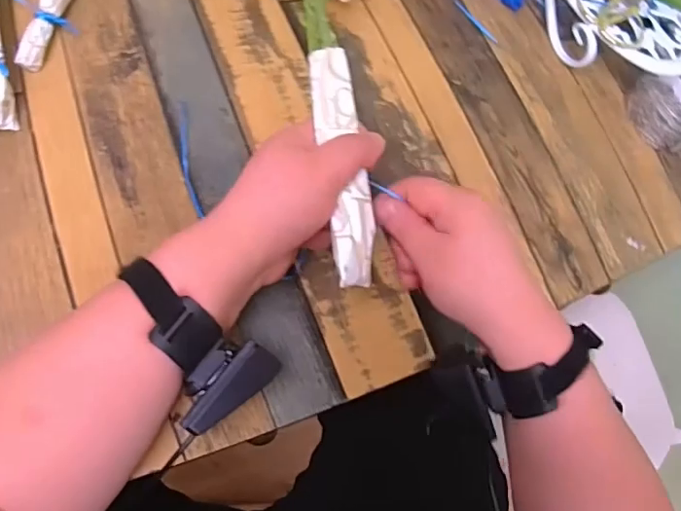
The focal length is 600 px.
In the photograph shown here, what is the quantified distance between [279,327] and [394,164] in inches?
6.97

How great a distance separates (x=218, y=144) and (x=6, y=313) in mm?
214

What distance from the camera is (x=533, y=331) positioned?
36.0 centimetres

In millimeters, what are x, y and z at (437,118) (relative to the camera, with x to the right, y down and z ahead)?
(91, -126, 543)

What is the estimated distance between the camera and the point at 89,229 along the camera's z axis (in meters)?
0.421

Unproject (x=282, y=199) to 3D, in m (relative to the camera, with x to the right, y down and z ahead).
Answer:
(-0.035, -0.034, 0.362)

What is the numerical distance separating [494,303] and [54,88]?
1.266ft

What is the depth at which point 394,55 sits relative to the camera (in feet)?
1.820

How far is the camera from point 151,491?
1.838 ft

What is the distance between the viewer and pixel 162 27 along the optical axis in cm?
49.9

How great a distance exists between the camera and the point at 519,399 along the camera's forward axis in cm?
37.1

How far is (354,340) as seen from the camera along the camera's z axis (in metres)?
0.453

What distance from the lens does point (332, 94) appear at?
0.395 m

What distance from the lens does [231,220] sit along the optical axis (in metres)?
0.361

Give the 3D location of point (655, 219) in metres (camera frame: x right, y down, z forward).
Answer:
(0.339, -0.038, 0.581)
